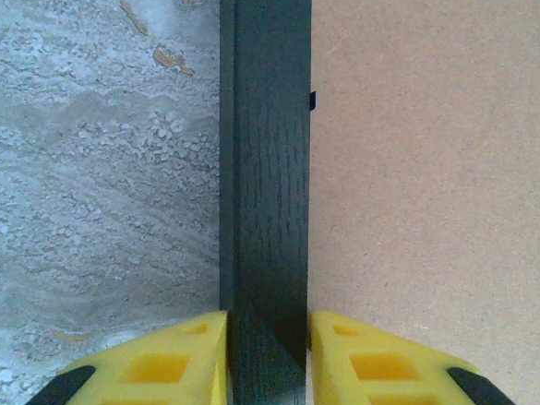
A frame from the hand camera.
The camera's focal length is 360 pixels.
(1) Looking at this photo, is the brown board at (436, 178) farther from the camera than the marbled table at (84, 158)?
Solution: Yes
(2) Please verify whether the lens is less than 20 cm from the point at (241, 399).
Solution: Yes
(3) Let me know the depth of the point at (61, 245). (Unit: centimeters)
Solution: 9.4
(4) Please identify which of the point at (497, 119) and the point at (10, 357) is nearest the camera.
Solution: point at (10, 357)
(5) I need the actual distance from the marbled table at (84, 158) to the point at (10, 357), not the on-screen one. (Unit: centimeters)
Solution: 5.6
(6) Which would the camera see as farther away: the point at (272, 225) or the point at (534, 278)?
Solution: point at (534, 278)
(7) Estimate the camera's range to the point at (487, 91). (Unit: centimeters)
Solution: 12.6
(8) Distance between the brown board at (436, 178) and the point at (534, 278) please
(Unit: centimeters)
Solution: 6.0
